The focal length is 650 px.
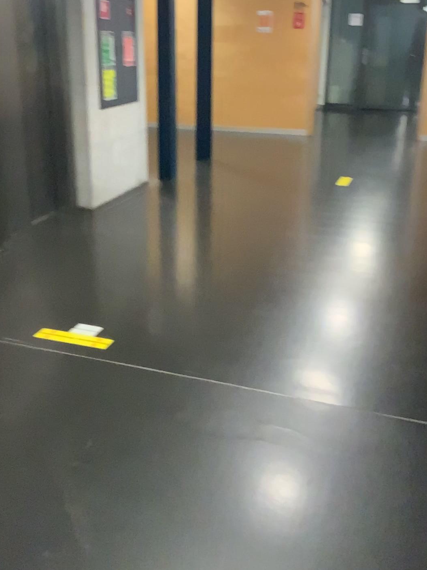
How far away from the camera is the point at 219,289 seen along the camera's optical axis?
3894 mm

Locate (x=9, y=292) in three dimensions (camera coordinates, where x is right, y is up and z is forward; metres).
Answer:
(-1.19, -0.05, 3.76)

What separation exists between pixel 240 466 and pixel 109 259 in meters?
2.30

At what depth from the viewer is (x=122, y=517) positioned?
2.11 m

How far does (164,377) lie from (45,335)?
2.38 ft

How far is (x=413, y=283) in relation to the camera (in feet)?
13.2

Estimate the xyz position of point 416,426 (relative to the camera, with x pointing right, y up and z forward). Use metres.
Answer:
(0.80, -0.55, 2.62)

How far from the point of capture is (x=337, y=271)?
4184mm

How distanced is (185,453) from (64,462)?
1.44 feet

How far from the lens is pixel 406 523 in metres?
2.13

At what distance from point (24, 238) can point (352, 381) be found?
2.76 meters

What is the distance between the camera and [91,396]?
2775mm

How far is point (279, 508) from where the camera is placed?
7.11 feet

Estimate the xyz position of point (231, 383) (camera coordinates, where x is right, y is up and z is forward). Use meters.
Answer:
(0.08, -0.43, 2.91)

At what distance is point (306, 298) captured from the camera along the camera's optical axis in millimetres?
3767

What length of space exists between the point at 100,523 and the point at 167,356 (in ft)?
3.68

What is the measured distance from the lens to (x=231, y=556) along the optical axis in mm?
1975
